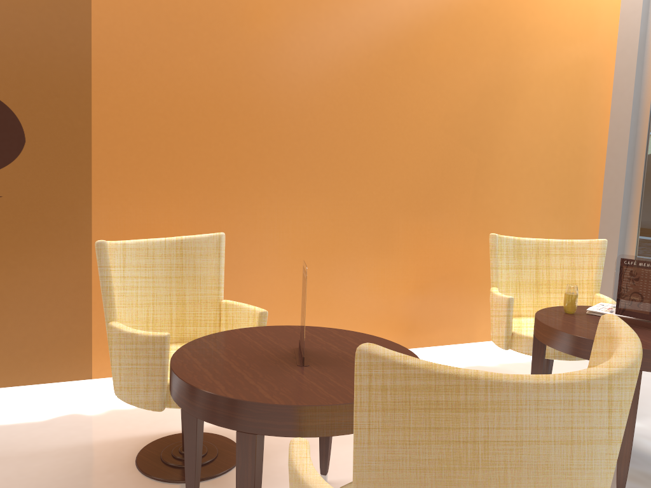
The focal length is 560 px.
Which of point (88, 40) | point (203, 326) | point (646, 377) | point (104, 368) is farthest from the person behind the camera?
point (646, 377)

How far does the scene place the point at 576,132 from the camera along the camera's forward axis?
4590mm

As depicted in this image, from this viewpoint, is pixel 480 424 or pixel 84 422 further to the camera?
pixel 84 422

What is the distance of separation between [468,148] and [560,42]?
119 centimetres

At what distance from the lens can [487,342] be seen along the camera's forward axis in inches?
181

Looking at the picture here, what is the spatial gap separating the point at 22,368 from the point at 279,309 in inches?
59.7

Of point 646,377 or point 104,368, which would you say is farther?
point 646,377

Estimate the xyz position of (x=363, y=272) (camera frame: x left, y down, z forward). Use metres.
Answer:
(-0.26, 0.20, 3.93)

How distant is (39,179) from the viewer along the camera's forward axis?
3.05 metres

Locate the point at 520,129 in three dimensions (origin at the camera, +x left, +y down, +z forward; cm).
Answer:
(-150, -89, 435)

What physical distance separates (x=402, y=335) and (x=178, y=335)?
184 centimetres

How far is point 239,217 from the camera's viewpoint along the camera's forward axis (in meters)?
3.52

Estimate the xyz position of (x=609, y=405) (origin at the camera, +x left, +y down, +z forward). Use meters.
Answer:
(-0.51, 0.29, 1.01)

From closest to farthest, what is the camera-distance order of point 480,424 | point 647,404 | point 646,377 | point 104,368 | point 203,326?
point 480,424 → point 203,326 → point 104,368 → point 647,404 → point 646,377

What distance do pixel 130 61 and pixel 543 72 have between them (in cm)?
305

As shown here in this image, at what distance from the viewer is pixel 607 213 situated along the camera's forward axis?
187 inches

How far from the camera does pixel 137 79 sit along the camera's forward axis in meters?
3.19

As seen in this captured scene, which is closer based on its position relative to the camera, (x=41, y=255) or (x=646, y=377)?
(x=41, y=255)

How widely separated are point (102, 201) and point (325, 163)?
1399mm

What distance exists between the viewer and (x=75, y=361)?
10.6 ft

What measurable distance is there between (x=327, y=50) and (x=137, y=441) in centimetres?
255

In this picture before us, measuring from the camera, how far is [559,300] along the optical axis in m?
3.72

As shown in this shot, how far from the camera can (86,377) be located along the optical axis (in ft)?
10.7
